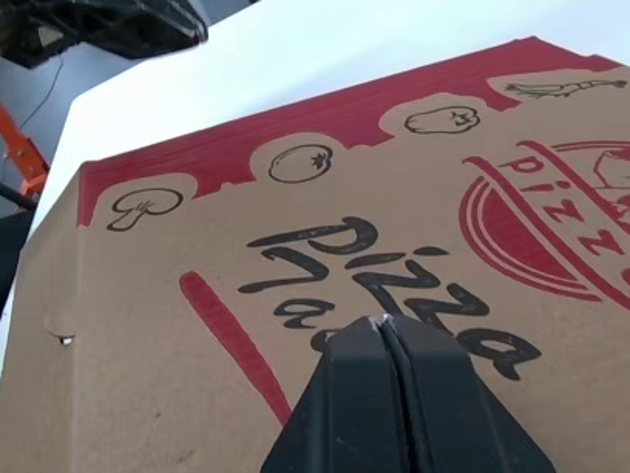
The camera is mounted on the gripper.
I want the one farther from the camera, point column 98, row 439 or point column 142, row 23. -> Point column 142, row 23
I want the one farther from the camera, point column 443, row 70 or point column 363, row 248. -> Point column 443, row 70
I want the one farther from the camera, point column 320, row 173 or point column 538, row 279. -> Point column 320, row 173
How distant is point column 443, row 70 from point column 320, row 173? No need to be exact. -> 8 centimeters
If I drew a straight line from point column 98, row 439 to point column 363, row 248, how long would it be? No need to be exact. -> 7 centimeters
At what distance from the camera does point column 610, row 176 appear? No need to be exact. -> 15 centimeters
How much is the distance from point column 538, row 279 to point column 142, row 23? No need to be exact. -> 16 centimeters
